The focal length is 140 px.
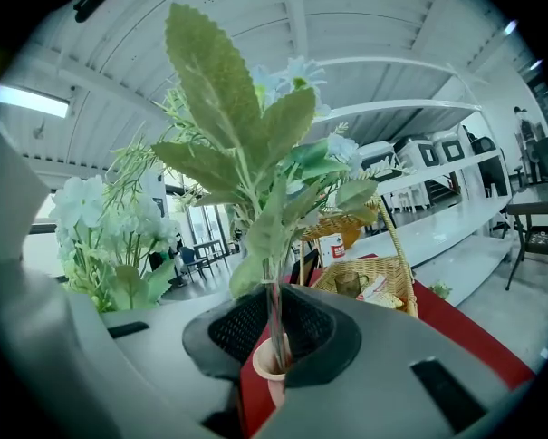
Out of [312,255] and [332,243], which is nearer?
[312,255]

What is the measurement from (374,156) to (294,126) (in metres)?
0.80

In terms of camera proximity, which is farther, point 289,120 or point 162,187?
point 162,187

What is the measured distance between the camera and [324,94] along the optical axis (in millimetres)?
820

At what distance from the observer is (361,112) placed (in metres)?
0.52

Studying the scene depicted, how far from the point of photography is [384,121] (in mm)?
624

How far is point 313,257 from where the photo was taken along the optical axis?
35.9cm

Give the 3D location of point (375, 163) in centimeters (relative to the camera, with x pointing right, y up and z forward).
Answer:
(55.0, 30.4, 61.1)

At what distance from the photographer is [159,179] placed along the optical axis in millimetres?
3048

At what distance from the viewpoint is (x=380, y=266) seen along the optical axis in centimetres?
29.5

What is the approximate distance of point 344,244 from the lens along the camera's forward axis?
89.5 centimetres

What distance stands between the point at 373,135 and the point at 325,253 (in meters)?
0.99

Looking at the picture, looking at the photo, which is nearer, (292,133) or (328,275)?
(292,133)

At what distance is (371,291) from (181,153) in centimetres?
36.3

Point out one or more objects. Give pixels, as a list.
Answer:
- pink vase [270,362]

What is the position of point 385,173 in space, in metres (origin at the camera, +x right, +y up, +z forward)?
(0.606, 0.250, 0.601)

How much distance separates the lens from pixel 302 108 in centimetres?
8.4

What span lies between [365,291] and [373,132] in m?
1.10
